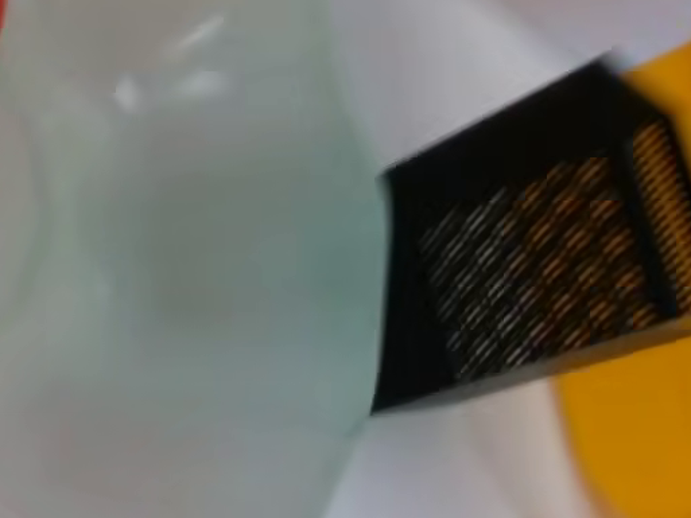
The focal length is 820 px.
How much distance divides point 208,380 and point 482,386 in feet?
0.293

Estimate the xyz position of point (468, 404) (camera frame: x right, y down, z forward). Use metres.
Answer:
(0.048, 0.057, 0.325)

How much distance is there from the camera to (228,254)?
0.235 m

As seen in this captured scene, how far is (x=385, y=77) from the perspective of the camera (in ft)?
1.152

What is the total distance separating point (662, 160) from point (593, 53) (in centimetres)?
35.9

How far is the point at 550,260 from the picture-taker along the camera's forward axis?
0.226m

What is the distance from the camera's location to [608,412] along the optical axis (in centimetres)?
38.5

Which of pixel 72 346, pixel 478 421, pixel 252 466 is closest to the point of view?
pixel 72 346

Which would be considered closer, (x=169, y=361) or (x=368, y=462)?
(x=169, y=361)

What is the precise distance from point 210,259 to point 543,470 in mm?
200

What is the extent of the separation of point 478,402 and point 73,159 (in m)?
0.194

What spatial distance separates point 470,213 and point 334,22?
12.8cm

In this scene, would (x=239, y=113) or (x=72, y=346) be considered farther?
(x=239, y=113)

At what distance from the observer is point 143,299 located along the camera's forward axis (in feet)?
0.682

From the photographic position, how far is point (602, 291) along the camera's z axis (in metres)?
0.217

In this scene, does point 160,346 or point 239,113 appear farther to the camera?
point 239,113

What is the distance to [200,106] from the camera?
24.8 cm

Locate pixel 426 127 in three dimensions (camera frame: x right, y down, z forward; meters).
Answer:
(0.036, -0.059, 0.367)

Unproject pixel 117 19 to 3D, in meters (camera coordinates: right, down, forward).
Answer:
(-0.064, -0.068, 0.233)

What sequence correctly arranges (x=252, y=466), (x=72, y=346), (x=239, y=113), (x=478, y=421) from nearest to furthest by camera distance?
(x=72, y=346) < (x=252, y=466) < (x=239, y=113) < (x=478, y=421)

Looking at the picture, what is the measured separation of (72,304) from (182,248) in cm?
3.9

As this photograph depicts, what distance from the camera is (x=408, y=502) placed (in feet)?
0.899

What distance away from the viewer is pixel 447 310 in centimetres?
24.4
